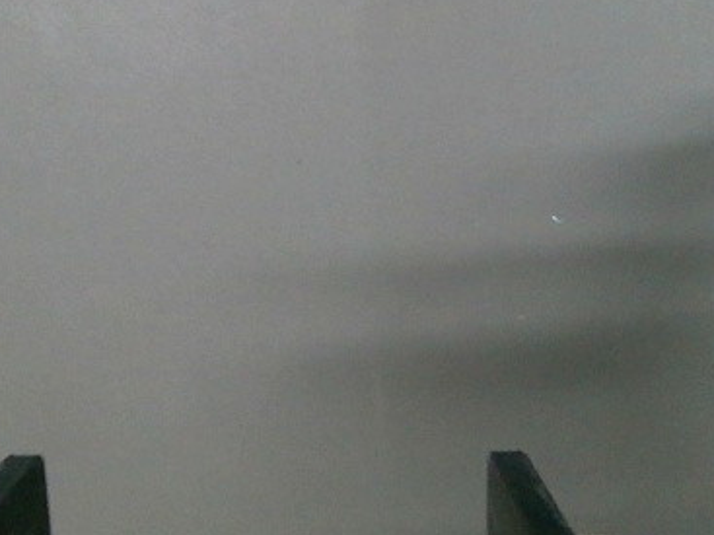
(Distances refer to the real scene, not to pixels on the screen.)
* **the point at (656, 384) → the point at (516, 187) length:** 191mm
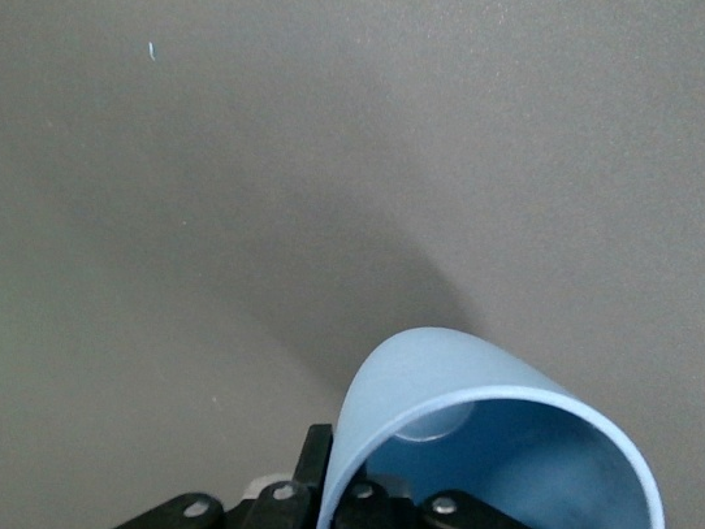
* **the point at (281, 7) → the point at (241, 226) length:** 99mm
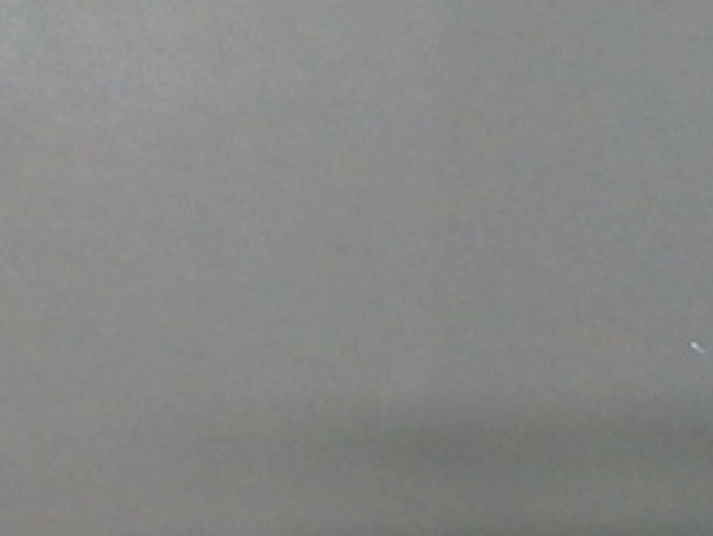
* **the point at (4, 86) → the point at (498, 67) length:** 243mm
